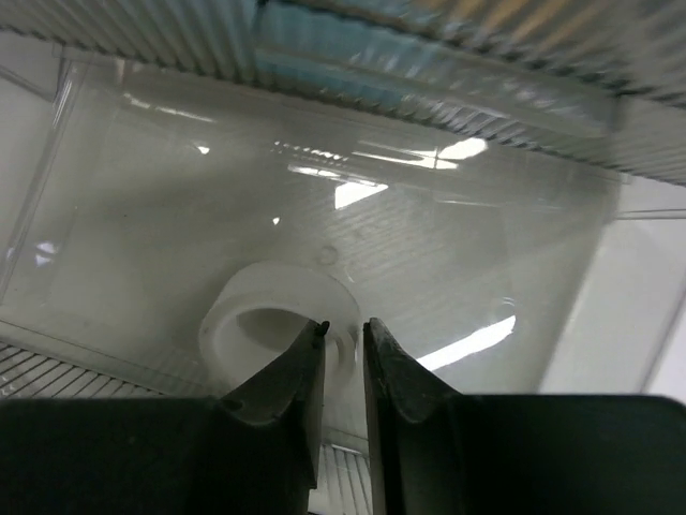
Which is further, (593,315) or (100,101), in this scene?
(593,315)

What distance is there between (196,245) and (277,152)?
0.165 ft

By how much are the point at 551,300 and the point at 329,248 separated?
10.6cm

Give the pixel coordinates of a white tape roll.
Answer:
(257, 311)

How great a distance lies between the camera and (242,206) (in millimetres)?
174

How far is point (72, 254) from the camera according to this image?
16.8 centimetres

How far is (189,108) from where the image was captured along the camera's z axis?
169 millimetres

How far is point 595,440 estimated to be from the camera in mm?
32

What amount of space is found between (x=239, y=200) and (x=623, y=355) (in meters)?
0.193

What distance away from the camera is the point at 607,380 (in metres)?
0.201

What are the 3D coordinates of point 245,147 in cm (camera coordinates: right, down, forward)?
(-4.2, -4.6, 17.3)

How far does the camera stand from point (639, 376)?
0.666 ft

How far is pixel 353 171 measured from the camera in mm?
179

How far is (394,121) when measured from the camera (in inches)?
6.99

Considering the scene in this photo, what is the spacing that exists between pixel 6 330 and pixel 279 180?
0.124 m

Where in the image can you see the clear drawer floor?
[161, 193]

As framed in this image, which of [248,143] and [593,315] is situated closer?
[248,143]

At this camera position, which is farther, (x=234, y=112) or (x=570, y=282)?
(x=570, y=282)

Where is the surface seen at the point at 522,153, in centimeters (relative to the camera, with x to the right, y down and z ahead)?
(7.8, -4.7, 18.6)
